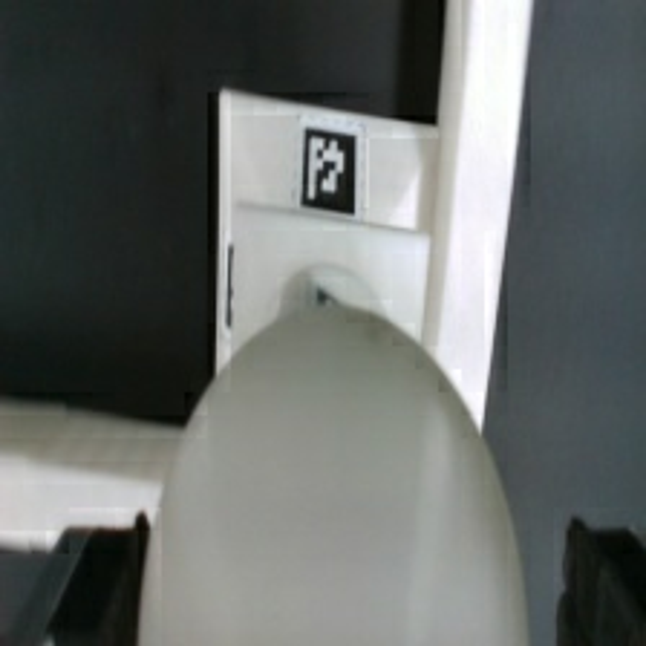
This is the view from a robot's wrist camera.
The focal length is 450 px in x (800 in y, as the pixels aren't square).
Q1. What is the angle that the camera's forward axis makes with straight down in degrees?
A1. 17

